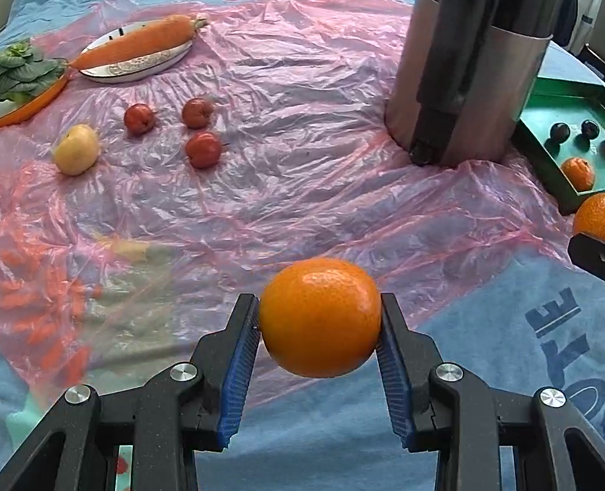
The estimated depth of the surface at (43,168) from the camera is 30.3 centimetres.
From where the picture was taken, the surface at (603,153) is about 35.9 centimetres away.
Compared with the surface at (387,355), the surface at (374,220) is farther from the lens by 18.4 centimetres.
